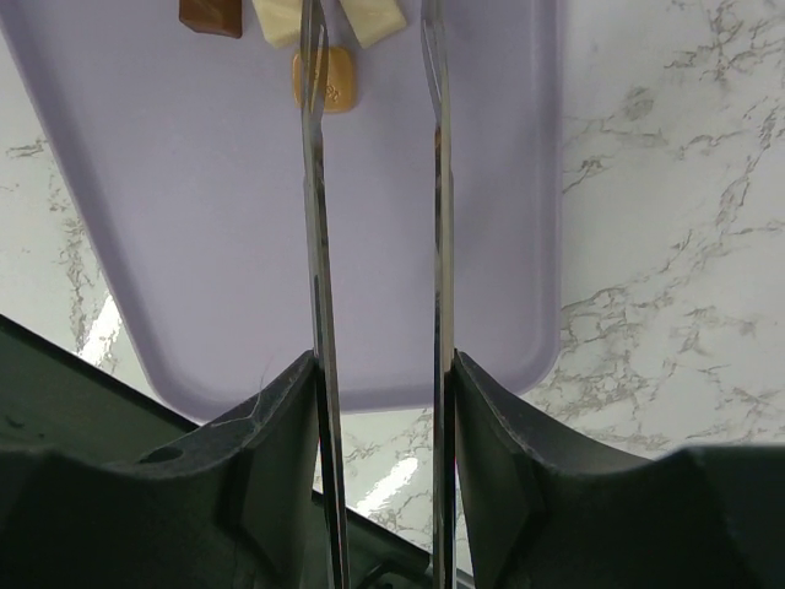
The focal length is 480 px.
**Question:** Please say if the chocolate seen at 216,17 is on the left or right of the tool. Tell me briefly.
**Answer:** left

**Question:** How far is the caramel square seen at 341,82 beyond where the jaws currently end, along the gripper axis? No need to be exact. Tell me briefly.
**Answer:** The caramel square seen at 341,82: 0.11 m.

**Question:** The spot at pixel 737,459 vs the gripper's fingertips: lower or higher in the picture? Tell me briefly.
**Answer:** The spot at pixel 737,459 is lower in the picture.

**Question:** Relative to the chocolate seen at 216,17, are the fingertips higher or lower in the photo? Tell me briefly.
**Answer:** In the photo, the fingertips appear lower than the chocolate seen at 216,17.

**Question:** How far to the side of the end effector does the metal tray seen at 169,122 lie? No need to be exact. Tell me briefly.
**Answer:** Around 0.10 m left.

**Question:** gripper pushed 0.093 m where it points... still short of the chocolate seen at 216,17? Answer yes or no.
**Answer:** yes

